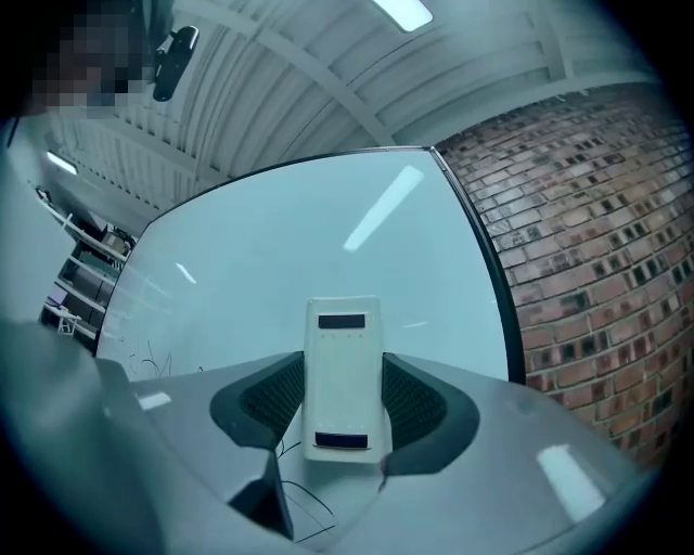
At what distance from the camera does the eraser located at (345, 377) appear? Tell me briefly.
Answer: Close to 9.4 cm.
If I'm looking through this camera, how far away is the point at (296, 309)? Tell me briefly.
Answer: Somewhere near 15.9 cm.
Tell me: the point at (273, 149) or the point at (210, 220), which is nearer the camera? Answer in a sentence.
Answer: The point at (210, 220) sits closer.
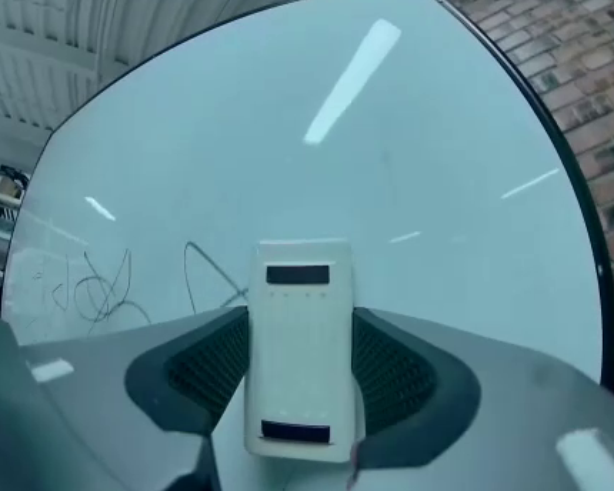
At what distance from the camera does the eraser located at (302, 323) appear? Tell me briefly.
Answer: Close to 10.3 cm.
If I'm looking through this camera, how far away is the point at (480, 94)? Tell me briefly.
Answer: Somewhere near 13.0 cm.
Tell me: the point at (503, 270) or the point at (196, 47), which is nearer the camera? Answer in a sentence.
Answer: The point at (503, 270) sits closer.
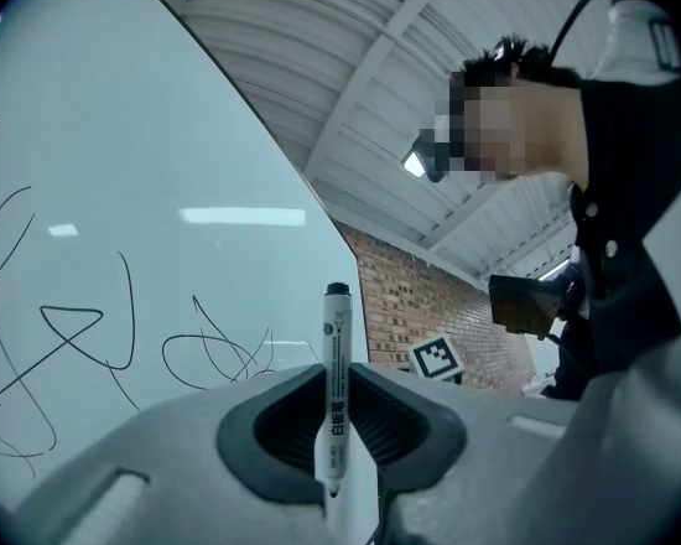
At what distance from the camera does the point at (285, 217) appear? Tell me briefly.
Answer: Close to 33.0 cm.
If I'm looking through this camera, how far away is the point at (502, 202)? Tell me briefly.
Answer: Somewhere near 164.0 cm.
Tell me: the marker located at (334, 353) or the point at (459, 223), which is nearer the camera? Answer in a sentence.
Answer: The marker located at (334, 353) sits closer.
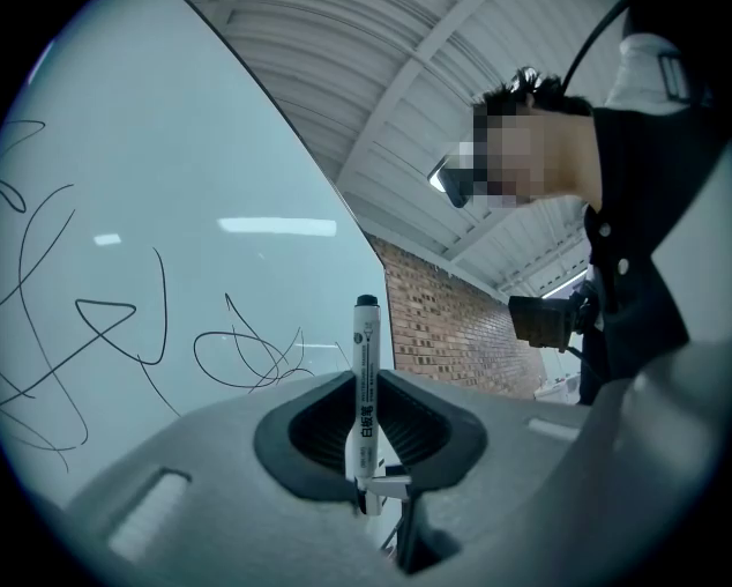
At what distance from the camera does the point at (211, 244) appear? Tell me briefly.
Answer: Close to 12.4 cm.
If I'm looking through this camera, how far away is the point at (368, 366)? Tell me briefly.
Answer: Somewhere near 10.2 cm.
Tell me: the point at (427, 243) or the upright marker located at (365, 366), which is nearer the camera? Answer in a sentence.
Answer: The upright marker located at (365, 366) sits closer.
